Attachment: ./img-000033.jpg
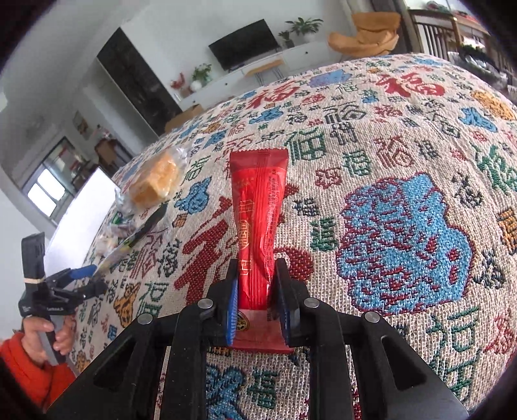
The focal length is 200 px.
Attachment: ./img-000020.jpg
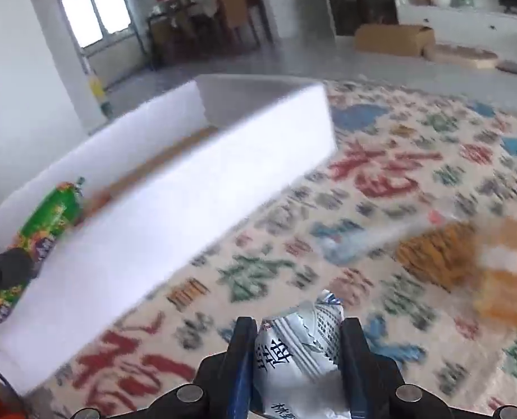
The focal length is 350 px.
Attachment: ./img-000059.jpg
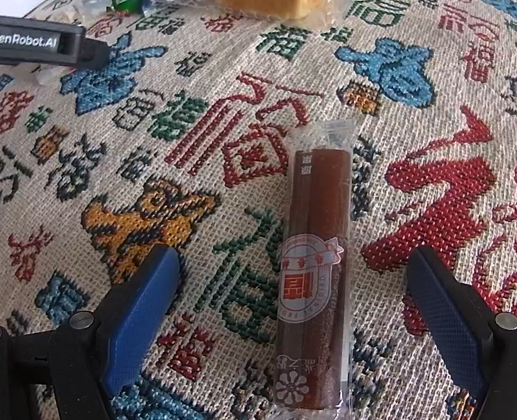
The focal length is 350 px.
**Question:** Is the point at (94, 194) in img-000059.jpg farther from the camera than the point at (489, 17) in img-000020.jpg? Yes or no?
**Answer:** no

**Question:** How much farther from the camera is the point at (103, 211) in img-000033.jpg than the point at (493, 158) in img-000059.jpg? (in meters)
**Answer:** 0.286

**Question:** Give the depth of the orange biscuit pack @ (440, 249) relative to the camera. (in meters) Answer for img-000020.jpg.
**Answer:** 0.274

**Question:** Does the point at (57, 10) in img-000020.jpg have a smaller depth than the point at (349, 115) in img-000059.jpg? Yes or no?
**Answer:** no

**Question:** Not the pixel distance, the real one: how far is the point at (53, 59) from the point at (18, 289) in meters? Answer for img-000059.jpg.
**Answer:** 0.111

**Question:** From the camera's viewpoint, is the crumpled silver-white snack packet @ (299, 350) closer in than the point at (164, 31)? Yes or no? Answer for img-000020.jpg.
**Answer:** yes

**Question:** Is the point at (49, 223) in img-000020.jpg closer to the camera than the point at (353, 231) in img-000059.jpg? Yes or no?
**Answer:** no

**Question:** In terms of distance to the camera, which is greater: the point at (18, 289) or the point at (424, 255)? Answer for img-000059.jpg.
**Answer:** point at (18, 289)

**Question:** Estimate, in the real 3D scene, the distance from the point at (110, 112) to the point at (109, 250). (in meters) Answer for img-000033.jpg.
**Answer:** 4.802

